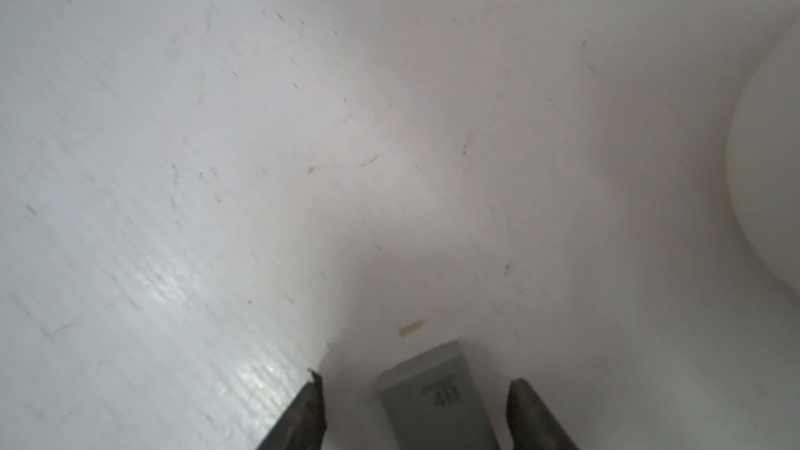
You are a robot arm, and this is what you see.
**Question:** gap between jaw tips and the grey eraser at (441,411)? [cm]
**Answer:** The distance from the fingertips to the grey eraser at (441,411) is 1.2 centimetres.

